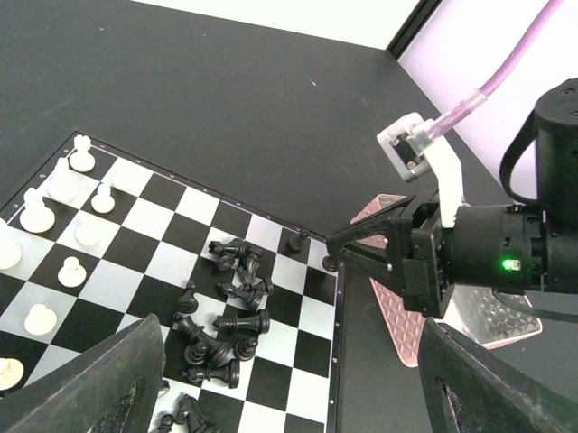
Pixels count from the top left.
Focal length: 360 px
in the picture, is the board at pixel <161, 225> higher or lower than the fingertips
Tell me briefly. The board at pixel <161, 225> is higher in the picture.
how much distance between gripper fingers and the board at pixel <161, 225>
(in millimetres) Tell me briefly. About 220 millimetres from the board at pixel <161, 225>.
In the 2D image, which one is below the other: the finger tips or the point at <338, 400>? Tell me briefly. In the 2D image, the point at <338, 400> is below the finger tips.
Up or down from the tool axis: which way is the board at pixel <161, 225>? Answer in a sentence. Shift down.
